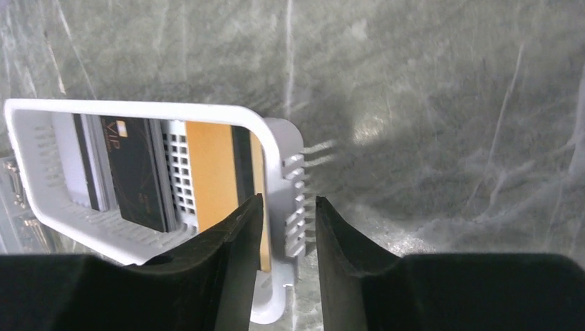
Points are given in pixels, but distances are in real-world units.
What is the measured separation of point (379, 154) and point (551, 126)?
0.06 metres

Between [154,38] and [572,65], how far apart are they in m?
0.22

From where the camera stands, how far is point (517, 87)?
109 millimetres

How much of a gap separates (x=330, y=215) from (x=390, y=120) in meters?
0.05

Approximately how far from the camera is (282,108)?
163mm

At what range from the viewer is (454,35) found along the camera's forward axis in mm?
115

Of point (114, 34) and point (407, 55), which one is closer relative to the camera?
point (407, 55)

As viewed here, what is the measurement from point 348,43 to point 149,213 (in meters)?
0.18

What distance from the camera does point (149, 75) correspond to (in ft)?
0.70

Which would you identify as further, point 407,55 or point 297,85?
point 297,85

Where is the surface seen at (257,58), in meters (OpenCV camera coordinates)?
(-0.018, -0.057, 0.164)

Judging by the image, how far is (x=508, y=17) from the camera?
0.10 meters

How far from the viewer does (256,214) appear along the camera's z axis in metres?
0.13

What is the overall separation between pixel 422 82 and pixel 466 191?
4.9 centimetres

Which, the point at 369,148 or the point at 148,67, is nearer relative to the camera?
the point at 369,148

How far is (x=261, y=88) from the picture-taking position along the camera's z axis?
16.7 cm

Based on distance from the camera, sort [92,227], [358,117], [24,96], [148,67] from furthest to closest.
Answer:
[24,96] → [92,227] → [148,67] → [358,117]

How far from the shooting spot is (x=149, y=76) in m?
0.21

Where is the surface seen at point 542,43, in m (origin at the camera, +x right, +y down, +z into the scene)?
(0.086, -0.042, 0.102)

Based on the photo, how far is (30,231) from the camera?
355 mm

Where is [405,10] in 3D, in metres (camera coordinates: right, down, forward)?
(0.045, -0.062, 0.122)

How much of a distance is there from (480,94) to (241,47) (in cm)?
11.9

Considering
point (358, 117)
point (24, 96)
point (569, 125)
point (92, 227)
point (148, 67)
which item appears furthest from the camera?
point (24, 96)
